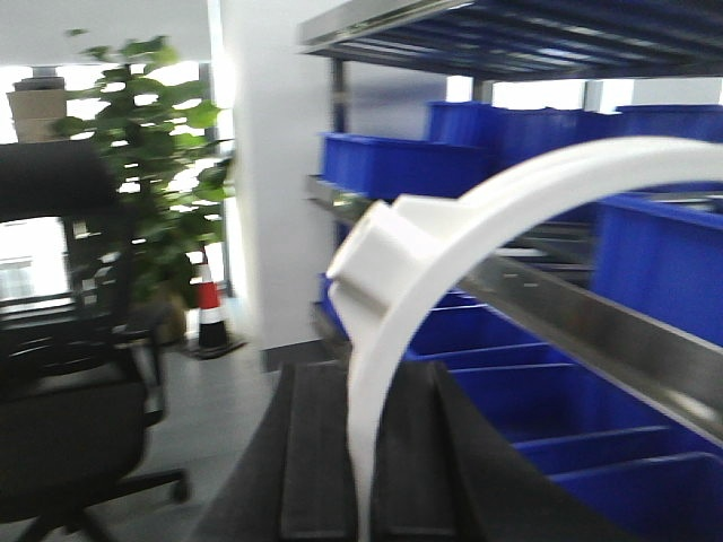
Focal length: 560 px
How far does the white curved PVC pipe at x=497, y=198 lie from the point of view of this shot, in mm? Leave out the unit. 94
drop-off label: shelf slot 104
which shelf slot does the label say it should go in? it should go in shelf slot 104.
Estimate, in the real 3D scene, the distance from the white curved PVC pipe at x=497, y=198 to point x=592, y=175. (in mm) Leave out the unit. 16
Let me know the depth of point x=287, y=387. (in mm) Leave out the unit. 101
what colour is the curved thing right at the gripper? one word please white
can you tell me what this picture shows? a curved white object is in front of a dark gripper, with shelves of blue bins on the right and a black office chair and a leafy plant on the left.
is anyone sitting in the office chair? no, it's empty
